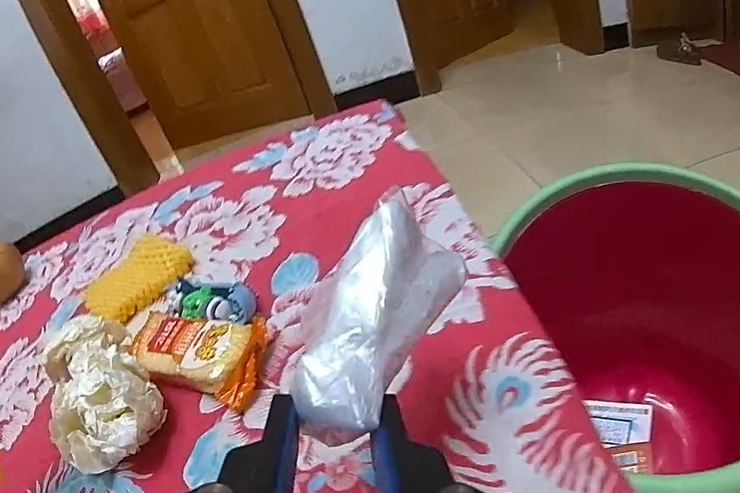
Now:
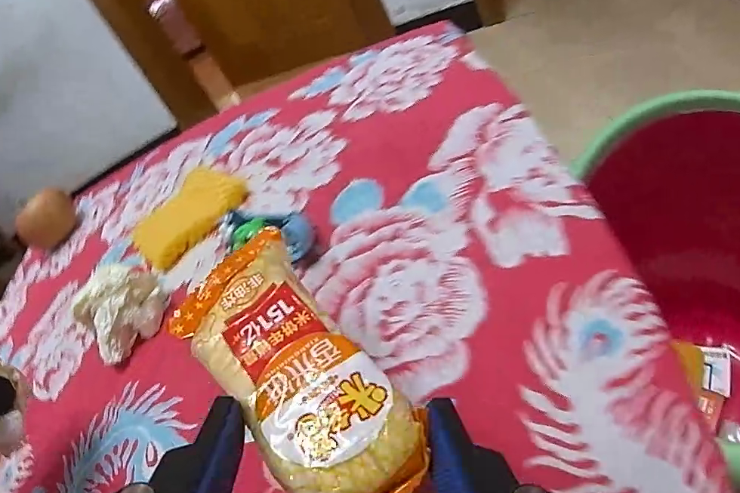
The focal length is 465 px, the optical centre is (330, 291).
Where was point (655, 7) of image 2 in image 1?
[590, 75]
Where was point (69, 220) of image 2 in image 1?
[19, 275]
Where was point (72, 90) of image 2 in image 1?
[19, 141]
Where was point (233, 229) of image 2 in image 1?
[182, 297]
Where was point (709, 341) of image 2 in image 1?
[632, 394]
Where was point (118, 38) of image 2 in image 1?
[68, 91]
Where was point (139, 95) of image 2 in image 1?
[83, 152]
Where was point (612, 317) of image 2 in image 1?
[523, 373]
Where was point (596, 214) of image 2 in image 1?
[510, 284]
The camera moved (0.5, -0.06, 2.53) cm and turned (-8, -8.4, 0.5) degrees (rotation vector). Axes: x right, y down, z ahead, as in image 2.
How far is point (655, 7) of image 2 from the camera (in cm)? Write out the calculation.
Same point in image 1: (590, 75)
Lens distortion: too large to triangulate
Depth by eye ≈ 122.9 cm
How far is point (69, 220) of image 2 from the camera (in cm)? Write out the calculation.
Same point in image 1: (19, 275)
Lens distortion: too large to triangulate
Depth by eye ≈ 43.8 cm
